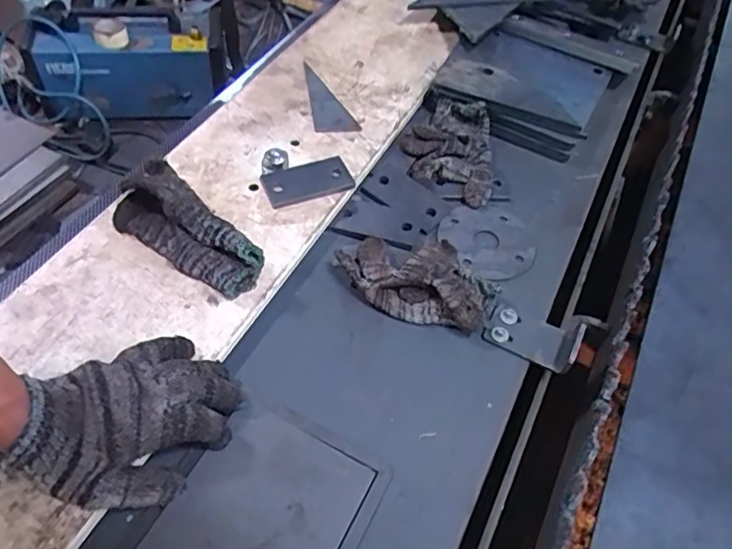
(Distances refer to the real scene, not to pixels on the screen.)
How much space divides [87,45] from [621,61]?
5.452 ft

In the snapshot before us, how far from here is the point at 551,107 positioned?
0.756 metres

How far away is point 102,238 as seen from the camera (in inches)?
23.53

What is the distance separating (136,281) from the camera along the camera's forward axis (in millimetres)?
571

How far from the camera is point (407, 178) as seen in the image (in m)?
0.709

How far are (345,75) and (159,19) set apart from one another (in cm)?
145.2

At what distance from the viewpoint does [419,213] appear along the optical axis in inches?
26.71

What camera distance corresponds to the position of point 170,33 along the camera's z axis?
6.399ft

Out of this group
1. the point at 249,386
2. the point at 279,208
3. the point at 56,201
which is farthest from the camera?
the point at 56,201

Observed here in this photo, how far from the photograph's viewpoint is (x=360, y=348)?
1.868 ft

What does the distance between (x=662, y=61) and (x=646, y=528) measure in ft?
2.632

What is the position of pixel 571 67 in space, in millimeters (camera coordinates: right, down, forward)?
(304, -306, 875)

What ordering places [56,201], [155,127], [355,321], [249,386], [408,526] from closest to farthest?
[408,526] → [249,386] → [355,321] → [56,201] → [155,127]

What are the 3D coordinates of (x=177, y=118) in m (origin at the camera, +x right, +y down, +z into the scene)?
(-0.649, -0.537, 1.998)

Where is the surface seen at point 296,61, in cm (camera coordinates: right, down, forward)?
(-9.8, -30.2, 82.6)

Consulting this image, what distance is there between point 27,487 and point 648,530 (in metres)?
0.485

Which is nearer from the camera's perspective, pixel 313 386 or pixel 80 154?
pixel 313 386

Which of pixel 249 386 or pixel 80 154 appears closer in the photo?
pixel 249 386

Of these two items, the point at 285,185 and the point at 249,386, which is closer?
the point at 249,386

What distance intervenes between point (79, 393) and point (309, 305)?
226 mm

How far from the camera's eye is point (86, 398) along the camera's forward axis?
439mm

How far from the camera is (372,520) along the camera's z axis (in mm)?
479

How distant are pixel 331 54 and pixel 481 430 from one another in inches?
22.61
